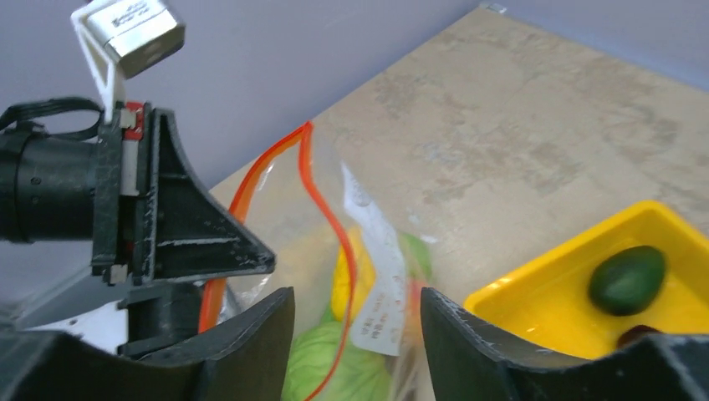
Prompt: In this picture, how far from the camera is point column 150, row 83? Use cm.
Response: It's about 49.9 cm away.

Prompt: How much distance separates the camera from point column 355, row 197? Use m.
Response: About 0.261 m from the camera.

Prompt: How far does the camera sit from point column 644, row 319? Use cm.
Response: It's 37.9 cm away.

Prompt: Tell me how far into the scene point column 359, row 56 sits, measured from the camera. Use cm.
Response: Maybe 67.7 cm.

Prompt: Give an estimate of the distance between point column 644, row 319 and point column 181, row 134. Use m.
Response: I'd say 0.655 m.

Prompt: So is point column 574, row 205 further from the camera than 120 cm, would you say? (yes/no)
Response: no

